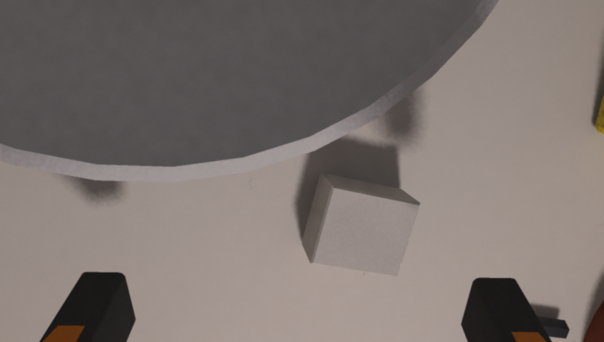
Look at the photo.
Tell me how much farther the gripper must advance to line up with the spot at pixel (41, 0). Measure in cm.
3.2 centimetres from the fingertips.

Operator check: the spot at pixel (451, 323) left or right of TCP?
Pretty sure it's right.

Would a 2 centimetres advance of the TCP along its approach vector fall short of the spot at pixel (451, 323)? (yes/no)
Yes

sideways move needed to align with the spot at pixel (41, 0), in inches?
Looks like 2.4 inches left.

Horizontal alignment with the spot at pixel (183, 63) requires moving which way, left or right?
Left!

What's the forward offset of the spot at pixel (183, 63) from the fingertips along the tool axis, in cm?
Still 2.9 centimetres.

